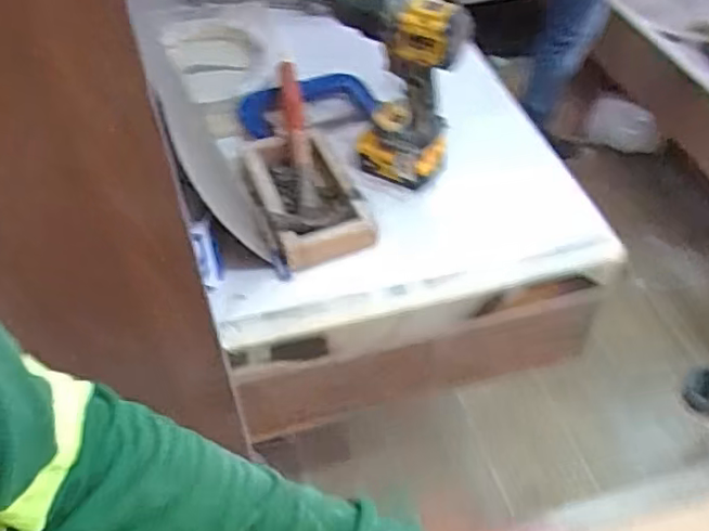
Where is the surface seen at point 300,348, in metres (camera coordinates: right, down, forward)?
(-0.062, 0.095, 0.790)

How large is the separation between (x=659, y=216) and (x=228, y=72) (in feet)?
5.090

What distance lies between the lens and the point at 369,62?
128.4cm

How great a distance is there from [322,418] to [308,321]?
8.31 inches

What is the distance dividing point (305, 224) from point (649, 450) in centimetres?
125.0

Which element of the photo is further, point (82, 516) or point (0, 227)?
point (0, 227)

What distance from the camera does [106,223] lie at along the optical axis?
582 millimetres

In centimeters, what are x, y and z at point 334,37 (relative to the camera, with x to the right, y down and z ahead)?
(-3.8, -42.9, 127.1)

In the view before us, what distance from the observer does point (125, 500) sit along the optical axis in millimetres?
431

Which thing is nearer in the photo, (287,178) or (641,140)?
(287,178)

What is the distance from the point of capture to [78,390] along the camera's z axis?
435 mm

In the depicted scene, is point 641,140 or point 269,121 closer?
point 269,121

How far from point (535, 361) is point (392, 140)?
14.98 inches

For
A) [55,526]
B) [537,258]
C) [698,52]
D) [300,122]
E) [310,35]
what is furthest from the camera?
[698,52]

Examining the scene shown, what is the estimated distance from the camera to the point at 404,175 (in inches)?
35.58

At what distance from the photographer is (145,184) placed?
53.5 cm

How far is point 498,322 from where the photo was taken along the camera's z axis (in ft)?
2.918

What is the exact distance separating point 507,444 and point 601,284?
3.215 ft

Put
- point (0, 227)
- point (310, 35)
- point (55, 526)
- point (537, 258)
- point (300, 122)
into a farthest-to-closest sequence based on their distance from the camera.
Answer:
point (310, 35) → point (300, 122) → point (537, 258) → point (0, 227) → point (55, 526)

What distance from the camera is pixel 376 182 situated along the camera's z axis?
94.5 cm

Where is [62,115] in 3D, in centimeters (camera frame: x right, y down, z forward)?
(-20.6, -10.6, 48.0)

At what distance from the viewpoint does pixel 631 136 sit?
216.7 cm

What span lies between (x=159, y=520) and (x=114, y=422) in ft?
0.227
